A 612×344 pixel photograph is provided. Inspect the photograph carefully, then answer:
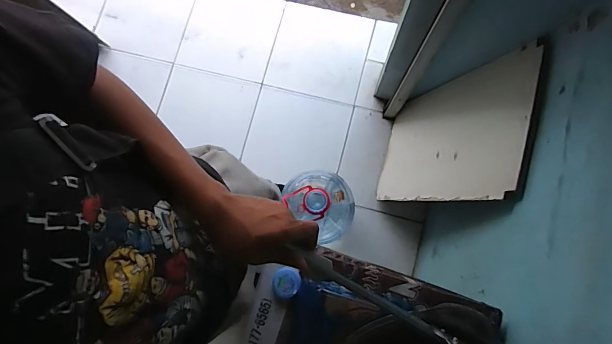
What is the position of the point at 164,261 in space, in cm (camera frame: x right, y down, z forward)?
(-13.7, 8.6, 35.1)

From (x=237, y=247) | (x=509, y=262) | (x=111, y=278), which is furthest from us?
(x=509, y=262)

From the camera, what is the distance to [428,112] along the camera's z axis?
1268 mm

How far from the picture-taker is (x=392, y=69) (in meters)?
1.21

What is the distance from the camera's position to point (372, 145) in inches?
57.44

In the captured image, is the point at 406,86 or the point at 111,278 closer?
the point at 111,278

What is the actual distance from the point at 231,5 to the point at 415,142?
98.2 cm

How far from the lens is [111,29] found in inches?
61.72

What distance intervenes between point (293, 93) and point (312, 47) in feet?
0.74

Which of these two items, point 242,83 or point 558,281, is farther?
point 242,83

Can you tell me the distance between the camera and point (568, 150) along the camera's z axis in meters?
0.68

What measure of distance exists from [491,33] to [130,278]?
0.93 meters

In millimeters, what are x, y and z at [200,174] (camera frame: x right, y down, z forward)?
(-123, 3, 424)

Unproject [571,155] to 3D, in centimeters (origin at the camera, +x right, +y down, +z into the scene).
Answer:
(48.6, -3.0, 66.7)

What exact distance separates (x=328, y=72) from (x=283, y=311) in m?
1.05

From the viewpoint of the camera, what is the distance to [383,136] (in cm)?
147.3

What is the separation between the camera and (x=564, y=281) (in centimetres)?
64.9

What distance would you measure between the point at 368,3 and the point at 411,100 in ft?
1.80

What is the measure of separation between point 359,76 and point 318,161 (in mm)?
388

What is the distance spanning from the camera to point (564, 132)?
70.6 centimetres

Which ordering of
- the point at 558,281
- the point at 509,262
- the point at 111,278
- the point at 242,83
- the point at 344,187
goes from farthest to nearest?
the point at 242,83 → the point at 344,187 → the point at 509,262 → the point at 558,281 → the point at 111,278

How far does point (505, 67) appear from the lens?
96.0cm

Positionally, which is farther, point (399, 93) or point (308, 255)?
point (399, 93)
